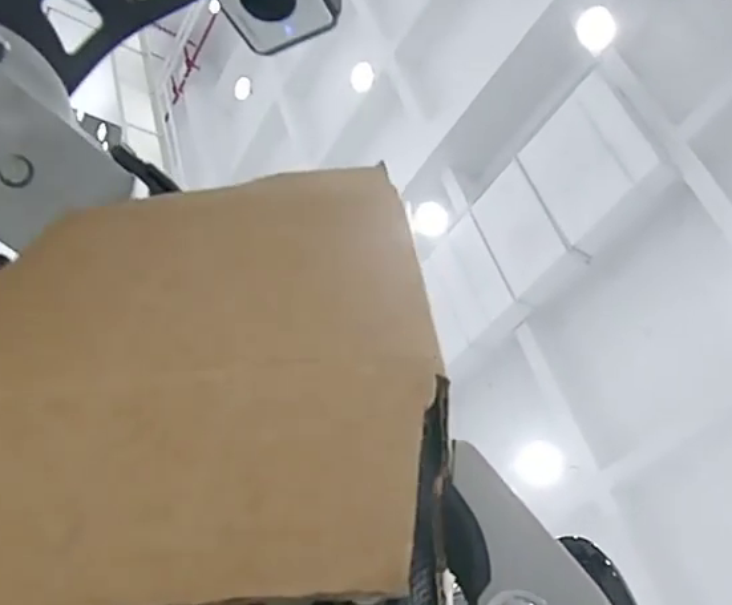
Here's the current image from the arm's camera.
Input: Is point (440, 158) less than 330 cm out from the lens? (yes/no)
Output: No
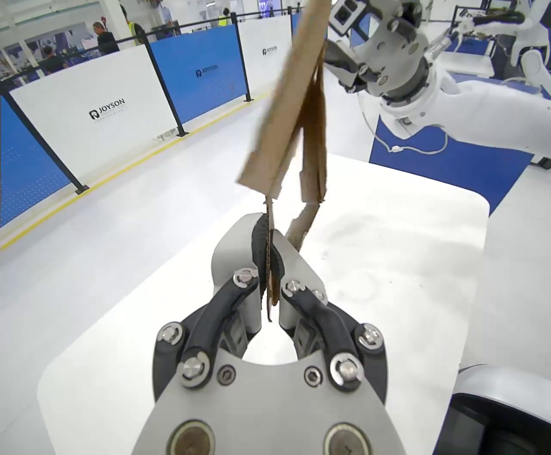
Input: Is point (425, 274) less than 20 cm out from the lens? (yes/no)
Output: No
